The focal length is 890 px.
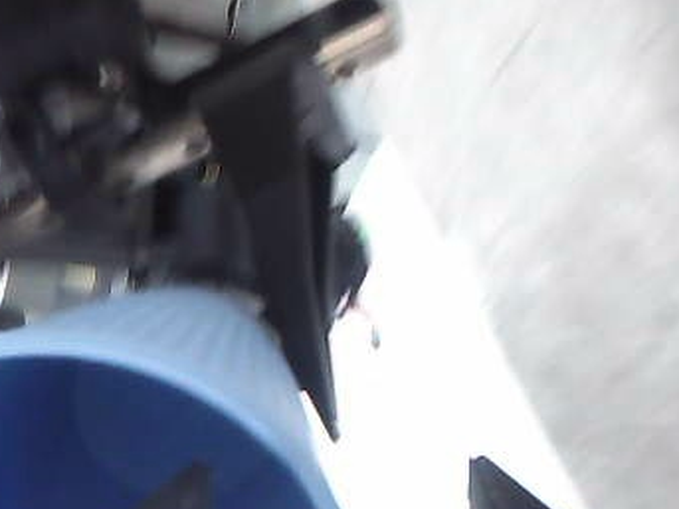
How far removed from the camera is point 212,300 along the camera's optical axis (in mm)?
239

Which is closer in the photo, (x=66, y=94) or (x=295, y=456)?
(x=295, y=456)

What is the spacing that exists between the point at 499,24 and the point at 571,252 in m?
0.139

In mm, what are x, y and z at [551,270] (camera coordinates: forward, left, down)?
(396, -94, 7)

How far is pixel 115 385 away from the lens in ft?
0.657

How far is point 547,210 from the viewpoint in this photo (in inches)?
15.89

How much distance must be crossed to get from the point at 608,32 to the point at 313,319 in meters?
0.217

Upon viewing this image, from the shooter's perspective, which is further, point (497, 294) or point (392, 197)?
point (392, 197)

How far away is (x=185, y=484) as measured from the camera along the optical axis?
0.115 meters

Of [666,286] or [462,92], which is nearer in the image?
[666,286]

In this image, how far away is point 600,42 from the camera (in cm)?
39.0

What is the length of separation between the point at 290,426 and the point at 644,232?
271 millimetres

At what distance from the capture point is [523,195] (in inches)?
16.61

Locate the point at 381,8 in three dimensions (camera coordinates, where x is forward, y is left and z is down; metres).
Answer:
(0.223, -0.010, -0.061)

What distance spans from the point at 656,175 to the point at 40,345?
0.295m

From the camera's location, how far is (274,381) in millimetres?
151

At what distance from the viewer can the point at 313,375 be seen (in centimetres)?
25.2

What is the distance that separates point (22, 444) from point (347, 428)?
15.54 inches

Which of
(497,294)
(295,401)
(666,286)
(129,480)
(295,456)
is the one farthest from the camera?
(497,294)

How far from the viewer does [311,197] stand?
24.1 cm

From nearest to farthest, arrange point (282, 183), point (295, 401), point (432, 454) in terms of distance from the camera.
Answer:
point (295, 401)
point (282, 183)
point (432, 454)

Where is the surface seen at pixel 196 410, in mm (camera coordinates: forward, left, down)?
(207, 33, 36)

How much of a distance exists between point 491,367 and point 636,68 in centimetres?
14.9
